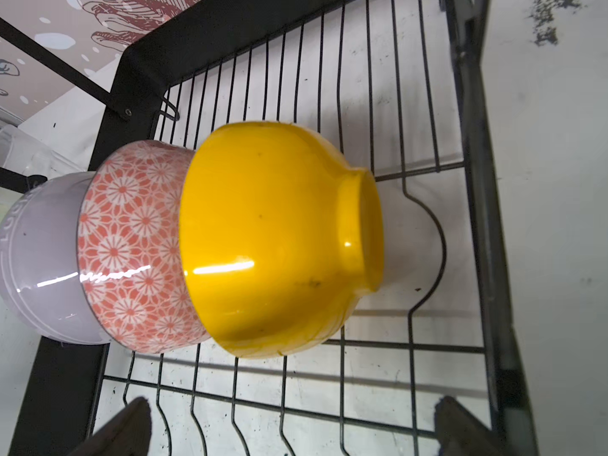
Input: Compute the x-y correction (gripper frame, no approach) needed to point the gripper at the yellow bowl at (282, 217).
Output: Move the gripper 0.3 centimetres left and 5.1 centimetres up.
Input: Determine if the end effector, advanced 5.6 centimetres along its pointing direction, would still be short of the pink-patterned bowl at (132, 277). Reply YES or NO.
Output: NO.
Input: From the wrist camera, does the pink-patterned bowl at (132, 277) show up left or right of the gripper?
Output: Left.
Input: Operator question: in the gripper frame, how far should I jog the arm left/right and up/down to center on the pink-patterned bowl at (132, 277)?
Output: You'd move 6.8 centimetres left and 2.1 centimetres up.
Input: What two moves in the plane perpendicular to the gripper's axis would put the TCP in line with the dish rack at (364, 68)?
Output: In gripper coordinates, pointing the fingers straight at the dish rack at (364, 68) calls for a shift of 5.7 centimetres right and 10.4 centimetres up.
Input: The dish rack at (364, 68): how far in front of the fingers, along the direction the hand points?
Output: It's 19.2 centimetres.
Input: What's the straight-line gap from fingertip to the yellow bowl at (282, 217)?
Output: About 6.1 centimetres from the yellow bowl at (282, 217).
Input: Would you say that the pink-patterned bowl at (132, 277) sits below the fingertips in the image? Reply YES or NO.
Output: NO.
